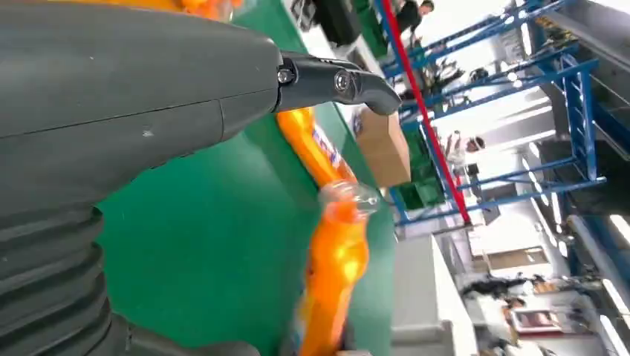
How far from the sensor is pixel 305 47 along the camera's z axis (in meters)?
0.851
